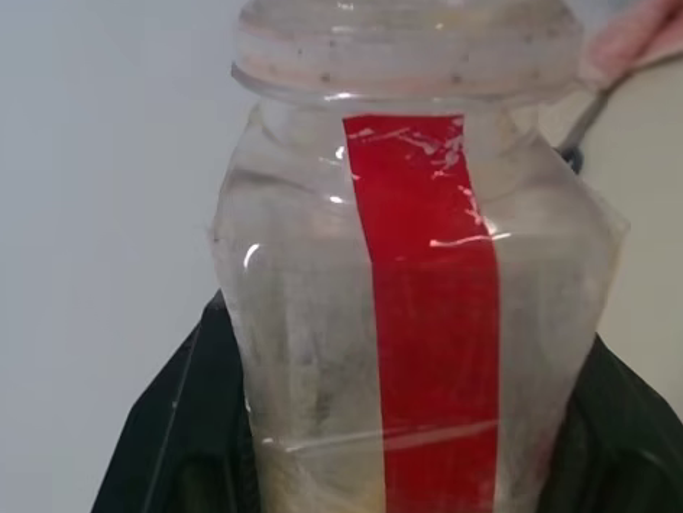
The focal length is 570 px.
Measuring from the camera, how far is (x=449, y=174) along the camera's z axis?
0.204ft

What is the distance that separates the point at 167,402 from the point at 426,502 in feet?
0.103

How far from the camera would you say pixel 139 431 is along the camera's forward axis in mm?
61

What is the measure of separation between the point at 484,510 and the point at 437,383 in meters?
0.019

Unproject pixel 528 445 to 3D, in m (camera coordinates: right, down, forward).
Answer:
(0.021, 0.021, 0.065)

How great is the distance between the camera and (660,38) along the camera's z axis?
0.591m

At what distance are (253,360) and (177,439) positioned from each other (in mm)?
11

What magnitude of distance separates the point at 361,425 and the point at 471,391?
1.2 centimetres

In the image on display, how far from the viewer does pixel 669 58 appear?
0.589 meters

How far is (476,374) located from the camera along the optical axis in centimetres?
6.1

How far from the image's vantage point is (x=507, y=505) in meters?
0.068

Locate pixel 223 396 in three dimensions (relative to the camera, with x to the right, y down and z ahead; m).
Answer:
(-0.013, 0.015, 0.064)

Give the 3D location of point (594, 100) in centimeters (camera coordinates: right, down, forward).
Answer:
(27.6, -17.0, 62.3)

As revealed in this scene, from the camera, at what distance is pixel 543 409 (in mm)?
64

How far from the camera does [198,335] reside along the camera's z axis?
0.071 meters

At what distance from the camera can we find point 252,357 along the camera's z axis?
0.064 m
